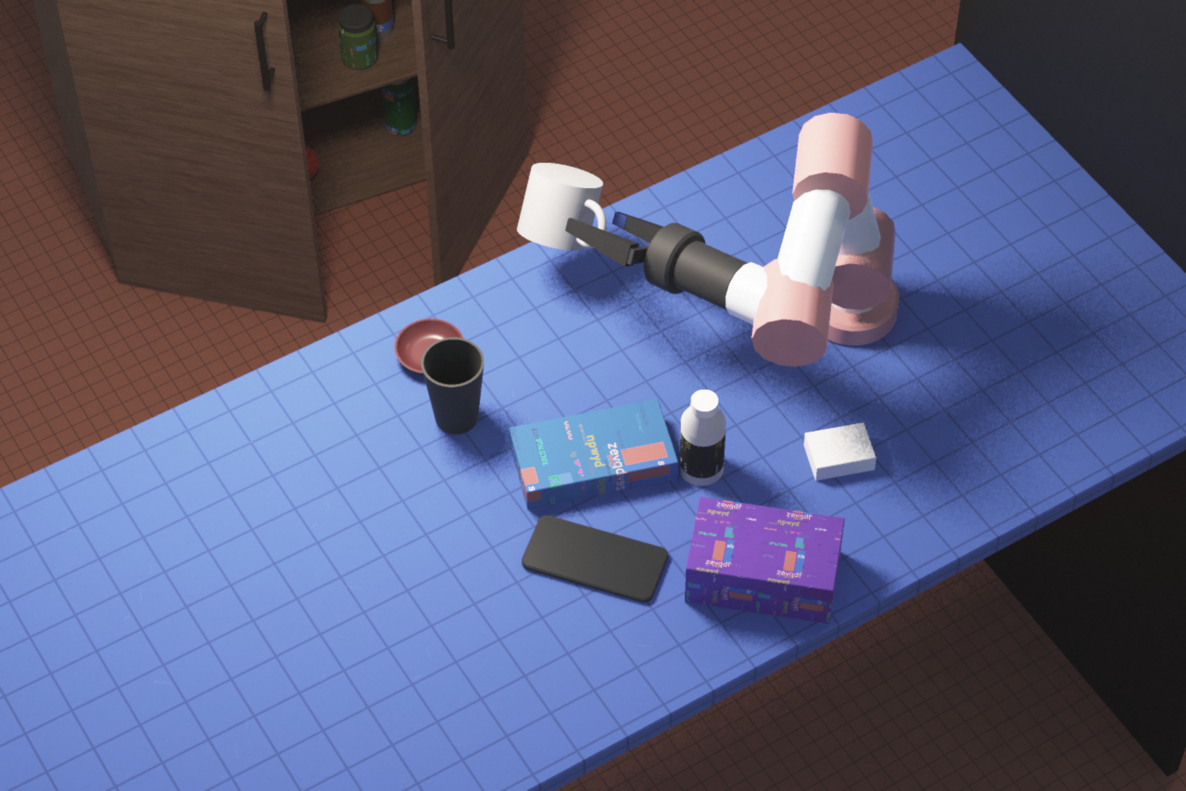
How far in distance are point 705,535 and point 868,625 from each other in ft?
3.765

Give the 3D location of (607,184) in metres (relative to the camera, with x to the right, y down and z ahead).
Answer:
(0.024, -0.358, 4.586)

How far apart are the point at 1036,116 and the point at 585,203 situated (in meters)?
0.641

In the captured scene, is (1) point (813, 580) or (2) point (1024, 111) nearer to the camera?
(1) point (813, 580)

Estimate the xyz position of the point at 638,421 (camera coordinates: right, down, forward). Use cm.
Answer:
(5.2, 3.0, 308.7)

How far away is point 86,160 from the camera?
4.358 metres

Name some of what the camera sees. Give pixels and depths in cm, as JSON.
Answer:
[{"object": "bottle", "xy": [702, 440], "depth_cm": 300.5}, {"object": "box", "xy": [839, 451], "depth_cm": 307.2}]

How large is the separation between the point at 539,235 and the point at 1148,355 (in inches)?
28.78

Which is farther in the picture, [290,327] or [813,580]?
[290,327]

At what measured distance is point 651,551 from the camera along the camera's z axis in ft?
9.876

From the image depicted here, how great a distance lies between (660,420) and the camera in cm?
308.8

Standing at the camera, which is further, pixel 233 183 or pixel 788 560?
pixel 233 183

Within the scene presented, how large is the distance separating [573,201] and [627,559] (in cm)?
43.5

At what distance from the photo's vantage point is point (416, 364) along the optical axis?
125.12 inches

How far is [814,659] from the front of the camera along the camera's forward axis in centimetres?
401.1

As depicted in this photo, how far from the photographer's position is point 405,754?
2864 mm

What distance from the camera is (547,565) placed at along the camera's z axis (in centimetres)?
300.0

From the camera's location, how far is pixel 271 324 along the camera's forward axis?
4.404 meters
